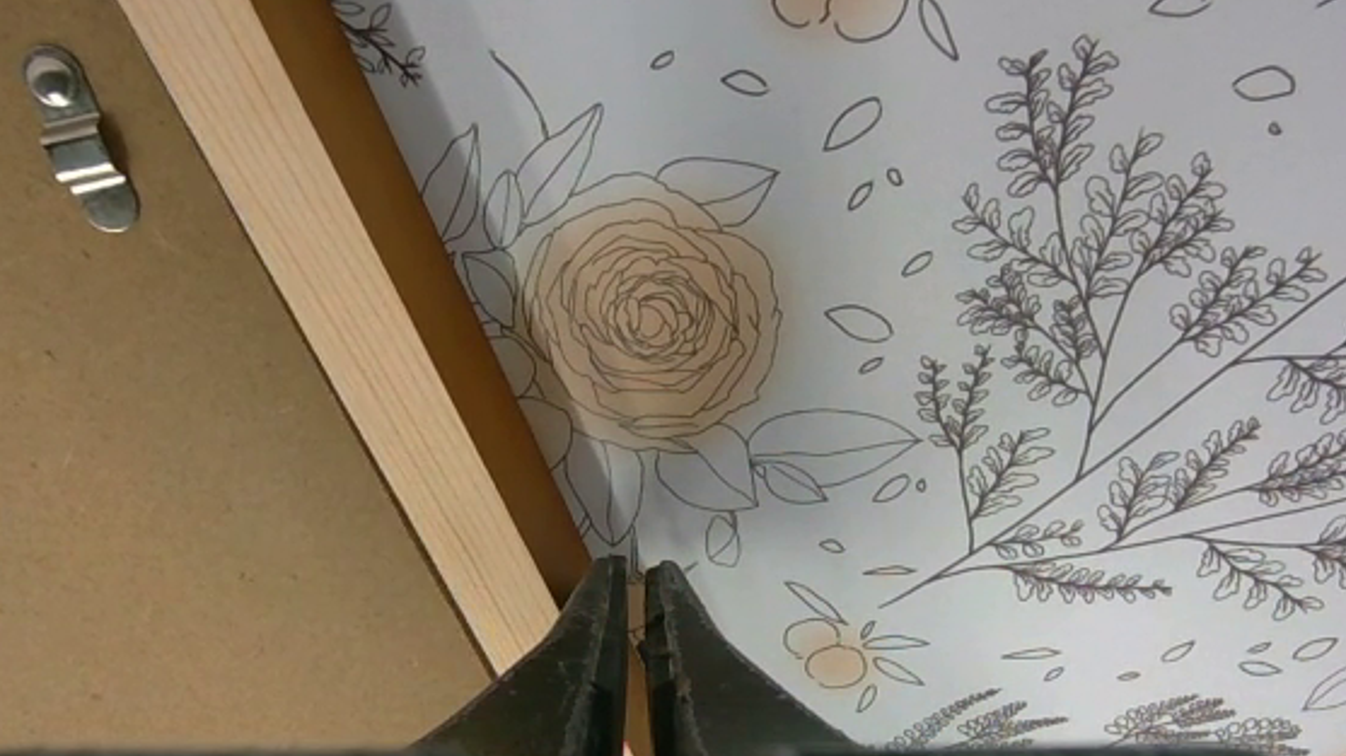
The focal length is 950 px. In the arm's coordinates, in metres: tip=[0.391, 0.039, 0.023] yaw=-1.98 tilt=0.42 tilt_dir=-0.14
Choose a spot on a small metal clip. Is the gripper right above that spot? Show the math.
Small metal clip: pixel (51, 71)
Going straight down, the gripper lands at: (640, 544)
Offset right in the picture ≈ -0.073 m
Offset up in the picture ≈ 0.075 m
Picture right, in the arm's axes = (cos(yaw), sin(yaw)) = (cos(-1.98), sin(-1.98)) = (-0.398, -0.917)
Picture up, in the arm's axes = (-sin(yaw), cos(yaw)) = (0.917, -0.398)
Move = offset right * picture right + offset up * picture up = -0.073 * (-0.398, -0.917) + 0.075 * (0.917, -0.398) = (0.098, 0.037) m
New position = tip + move = (0.391, 0.039) + (0.098, 0.037) = (0.489, 0.076) m
Distance to move = sqrt(0.098^2 + 0.037^2) = 0.105 m
Lined up (within 0.02 m)? 0.105 >= 0.02, so no
